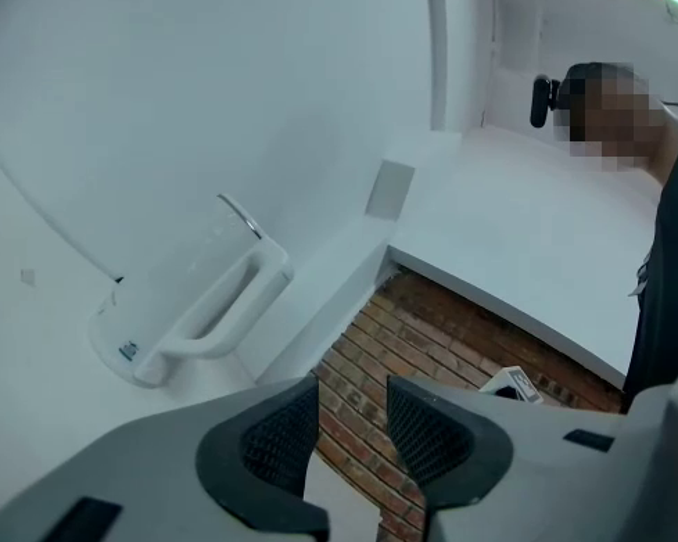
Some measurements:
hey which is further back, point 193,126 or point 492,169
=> point 492,169
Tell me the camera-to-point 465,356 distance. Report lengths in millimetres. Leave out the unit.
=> 596
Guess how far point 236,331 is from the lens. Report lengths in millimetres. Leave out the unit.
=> 190
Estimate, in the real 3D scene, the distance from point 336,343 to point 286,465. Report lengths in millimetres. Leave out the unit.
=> 668
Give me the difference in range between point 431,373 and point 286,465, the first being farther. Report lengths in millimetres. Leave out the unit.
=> 513
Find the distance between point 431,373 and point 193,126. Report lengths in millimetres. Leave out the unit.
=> 862
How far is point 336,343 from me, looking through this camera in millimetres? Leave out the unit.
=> 730
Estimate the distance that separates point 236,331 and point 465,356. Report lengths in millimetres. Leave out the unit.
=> 694
